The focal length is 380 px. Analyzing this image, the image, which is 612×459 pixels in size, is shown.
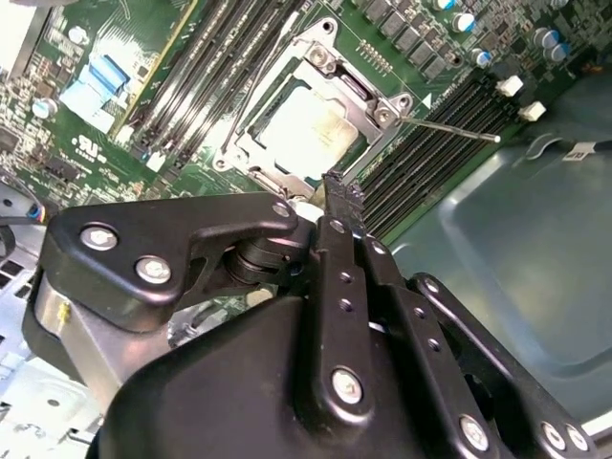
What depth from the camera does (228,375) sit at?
62 mm

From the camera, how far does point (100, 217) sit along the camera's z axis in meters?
0.075

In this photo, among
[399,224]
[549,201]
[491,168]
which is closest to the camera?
[549,201]

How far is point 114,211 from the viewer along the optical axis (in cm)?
7.8

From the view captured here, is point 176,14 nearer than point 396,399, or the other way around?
point 396,399

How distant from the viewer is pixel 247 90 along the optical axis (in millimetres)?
200

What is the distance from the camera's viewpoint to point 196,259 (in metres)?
0.095

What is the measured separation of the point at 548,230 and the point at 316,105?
4.96 inches

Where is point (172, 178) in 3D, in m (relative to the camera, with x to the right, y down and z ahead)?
(-0.072, -0.027, 0.208)

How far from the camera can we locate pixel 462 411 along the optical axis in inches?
2.67

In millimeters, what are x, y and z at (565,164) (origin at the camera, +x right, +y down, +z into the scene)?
(126, -30, 182)

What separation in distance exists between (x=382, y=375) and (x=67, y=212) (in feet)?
0.229

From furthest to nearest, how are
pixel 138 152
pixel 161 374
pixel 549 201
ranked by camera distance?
pixel 138 152, pixel 549 201, pixel 161 374

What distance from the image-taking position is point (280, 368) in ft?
0.225

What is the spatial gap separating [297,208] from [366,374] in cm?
7.8

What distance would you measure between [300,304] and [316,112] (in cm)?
13.8

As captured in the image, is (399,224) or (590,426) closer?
(590,426)

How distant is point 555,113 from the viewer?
0.202 metres

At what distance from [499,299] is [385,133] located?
0.104 meters

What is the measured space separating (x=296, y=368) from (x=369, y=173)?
173 millimetres

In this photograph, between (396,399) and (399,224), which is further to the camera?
(399,224)

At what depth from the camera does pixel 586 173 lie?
170 mm

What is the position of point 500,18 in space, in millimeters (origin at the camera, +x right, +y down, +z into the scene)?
(97, -103, 185)
